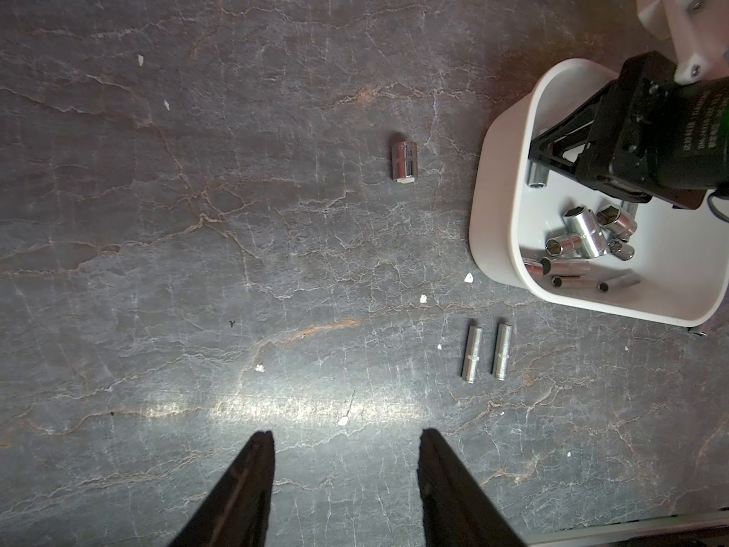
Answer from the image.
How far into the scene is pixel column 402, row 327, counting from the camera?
Maybe 10.4in.
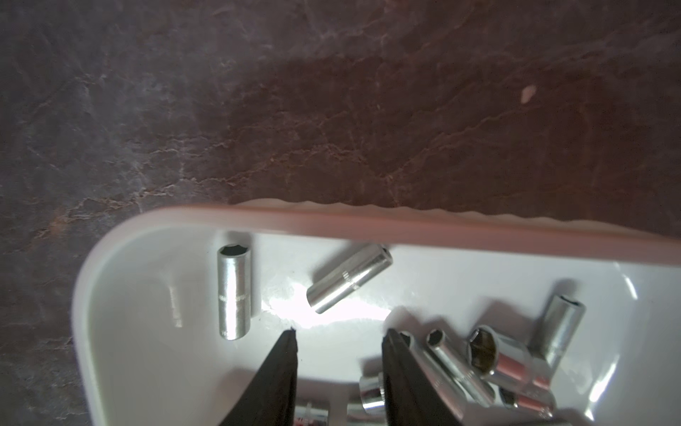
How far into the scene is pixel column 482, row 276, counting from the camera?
Maybe 4.8in.
